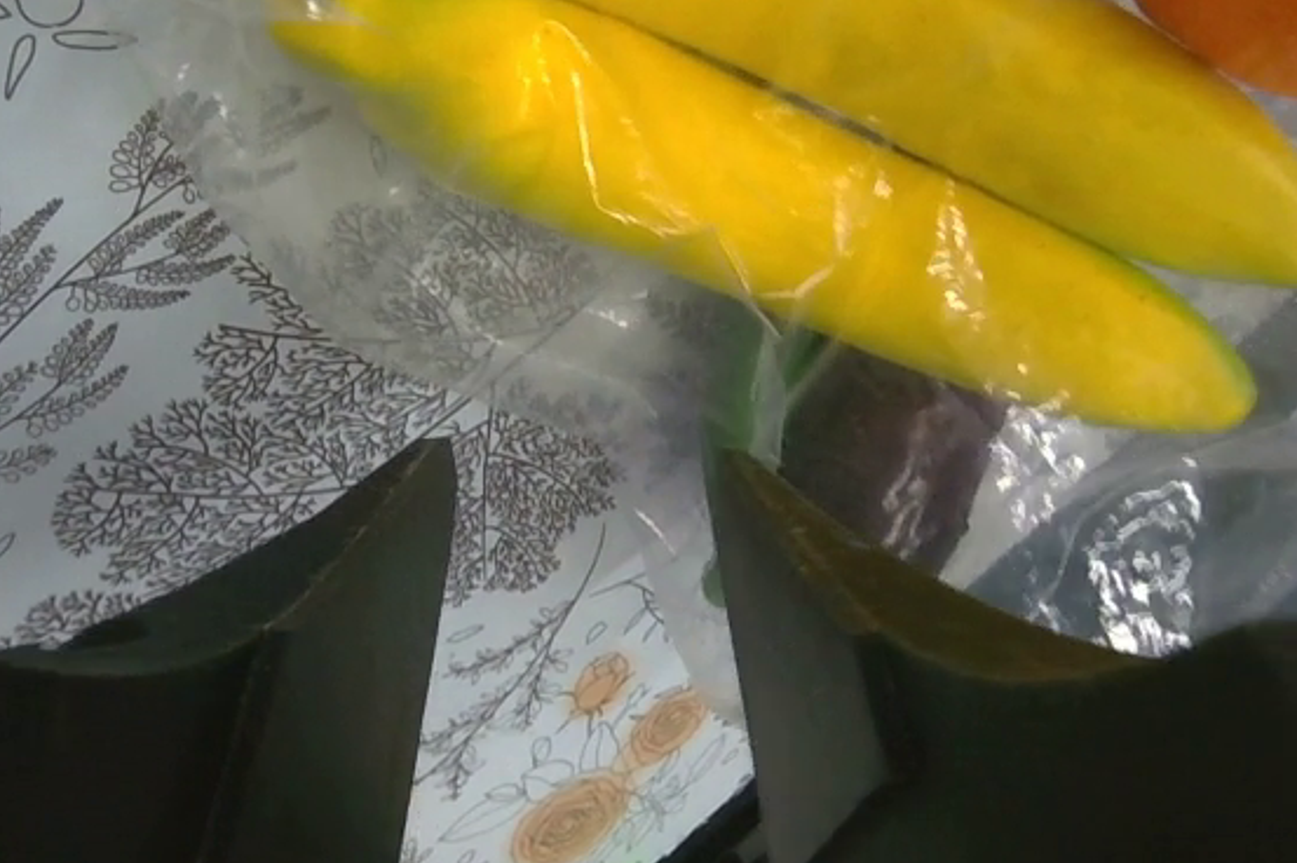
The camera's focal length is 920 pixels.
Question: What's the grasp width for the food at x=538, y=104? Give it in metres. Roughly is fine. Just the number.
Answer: 0.03

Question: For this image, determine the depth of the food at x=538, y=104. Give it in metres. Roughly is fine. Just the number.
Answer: 0.12

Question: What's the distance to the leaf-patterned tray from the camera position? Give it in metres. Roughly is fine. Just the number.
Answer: 0.15

